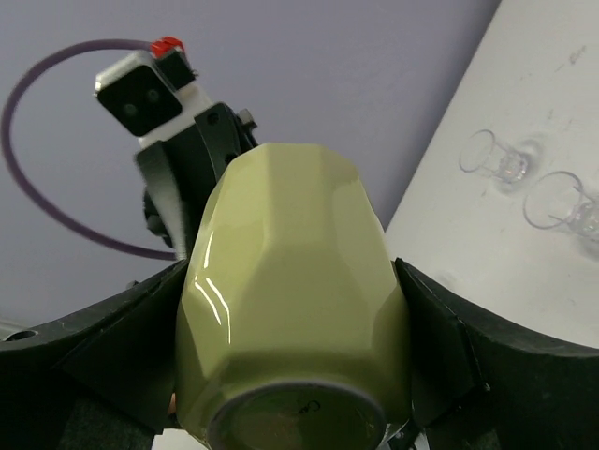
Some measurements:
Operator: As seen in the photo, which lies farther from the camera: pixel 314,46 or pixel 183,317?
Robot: pixel 314,46
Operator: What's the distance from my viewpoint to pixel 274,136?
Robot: 75.2 cm
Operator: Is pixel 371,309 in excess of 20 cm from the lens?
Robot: no
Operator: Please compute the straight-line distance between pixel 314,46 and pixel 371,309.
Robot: 71.3 cm
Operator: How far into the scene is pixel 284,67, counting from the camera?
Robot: 71.3 cm
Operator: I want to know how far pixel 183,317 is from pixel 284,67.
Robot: 69.2 cm
